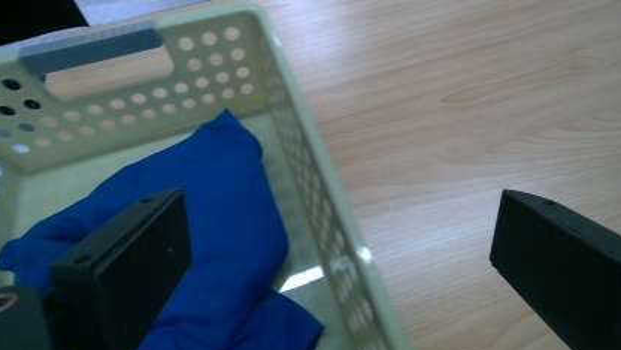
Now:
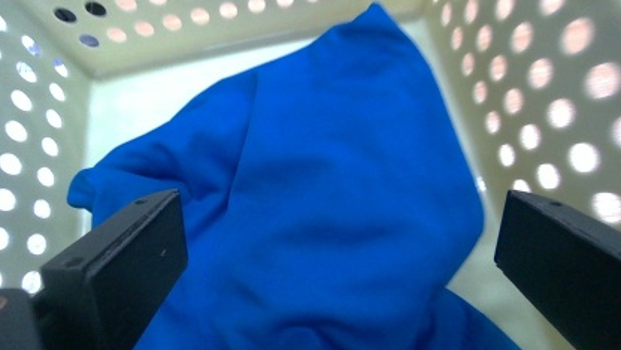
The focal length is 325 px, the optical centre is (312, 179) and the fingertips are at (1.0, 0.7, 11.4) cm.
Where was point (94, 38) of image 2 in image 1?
[25, 145]
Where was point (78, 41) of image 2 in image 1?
[12, 148]
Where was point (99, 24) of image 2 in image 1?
[30, 136]
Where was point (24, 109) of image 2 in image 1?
out of view
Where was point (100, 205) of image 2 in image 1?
[22, 266]
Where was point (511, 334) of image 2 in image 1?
[320, 319]
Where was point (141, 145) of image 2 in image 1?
[58, 220]
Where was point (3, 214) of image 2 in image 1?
out of view
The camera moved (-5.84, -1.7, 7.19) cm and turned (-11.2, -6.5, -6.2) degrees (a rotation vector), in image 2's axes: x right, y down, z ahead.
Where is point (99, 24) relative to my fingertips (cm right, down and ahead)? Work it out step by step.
Match in image 1: (30, 136)
Lens distortion: small
Corrected for the turn = (30, 136) rotated by (11.2, 6.5, 6.2) degrees = (86, 48)
Parallax in y = 48 − 24 = 24 px
Pixels from centre = 48 − 179 = -131 px
Depth = (focal length × move down − pixels from centre × move ahead) ÷ parallax = (325 × (-1.7) − (-131) × 7.19) ÷ 24 = (-552.5 − (-941.89)) ÷ 24 = 389.39 ÷ 24 = 16.2 cm
Right of the camera = (x − centre x) × depth ÷ focal length = (99 − 312) × 16.2 ÷ 325 = -10.6 cm
Down from the camera = (y − centre y) × depth ÷ focal length = (24 − 179) × 16.2 ÷ 325 = -7.7 cm
Offset = (right, down, depth) − fingertips = (-10.6, -7.7, 16.2) − (1.0, 0.7, 11.4) = (-11.6, -8.4, 4.8) cm
Is that point where the fingertips would close? no
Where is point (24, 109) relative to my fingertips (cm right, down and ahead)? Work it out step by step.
Match in image 1: out of view, so can't triangulate
Depth ≈ 14.1 cm
Right of the camera = (x − centre x) × depth ÷ focal length = (24 − 312) × 14.1 ÷ 325 = -12.5 cm
Down from the camera = (y − centre y) × depth ÷ focal length = (109 − 179) × 14.1 ÷ 325 = -3.0 cm
Offset = (right, down, depth) − fingertips = (-12.5, -3.0, 14.1) − (1.0, 0.7, 11.4) = (-13.5, -3.7, 2.7) cm
Is that point where the fingertips would close? no
